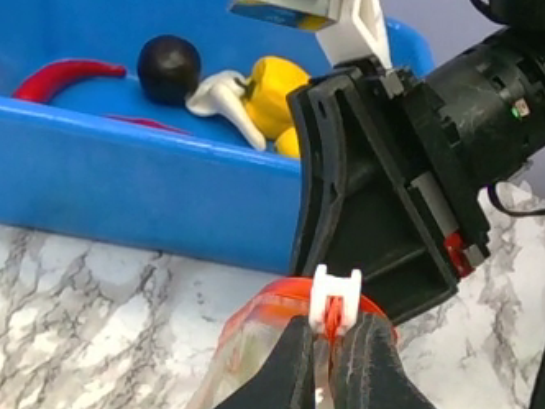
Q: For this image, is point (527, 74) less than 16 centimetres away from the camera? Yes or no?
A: no
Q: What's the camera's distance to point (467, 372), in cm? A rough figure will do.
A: 55 centimetres
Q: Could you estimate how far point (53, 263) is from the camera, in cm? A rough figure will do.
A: 54 centimetres
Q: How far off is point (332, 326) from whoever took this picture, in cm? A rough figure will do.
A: 13 centimetres
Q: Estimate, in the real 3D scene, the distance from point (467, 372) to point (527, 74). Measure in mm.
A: 324 millimetres
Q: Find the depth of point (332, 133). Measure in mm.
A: 276 millimetres
